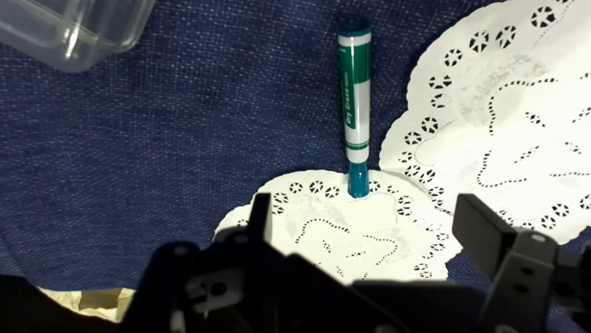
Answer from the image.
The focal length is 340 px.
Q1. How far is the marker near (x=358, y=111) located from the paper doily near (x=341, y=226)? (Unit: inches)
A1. Somewhere around 5.1 inches.

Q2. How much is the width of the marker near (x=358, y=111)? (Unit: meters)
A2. It measures about 0.018 meters.

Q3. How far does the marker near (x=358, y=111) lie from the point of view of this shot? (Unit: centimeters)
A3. That's 22.5 centimeters.

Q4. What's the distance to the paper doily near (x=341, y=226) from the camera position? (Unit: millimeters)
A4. Close to 315 millimeters.

